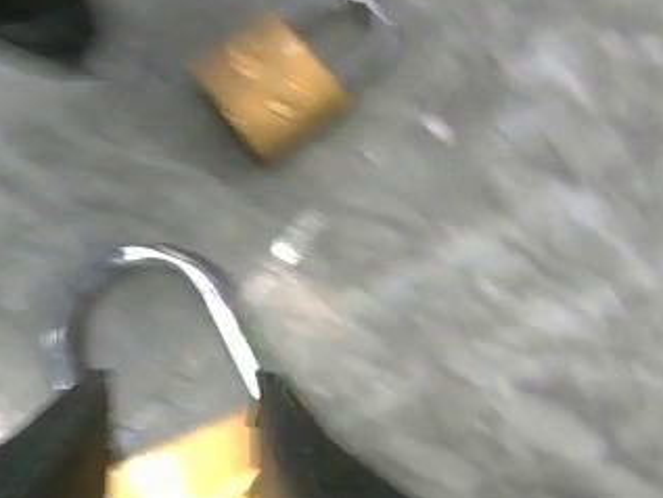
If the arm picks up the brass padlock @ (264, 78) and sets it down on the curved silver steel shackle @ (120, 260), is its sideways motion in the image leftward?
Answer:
yes
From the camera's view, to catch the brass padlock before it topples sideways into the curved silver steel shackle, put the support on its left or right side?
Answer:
left
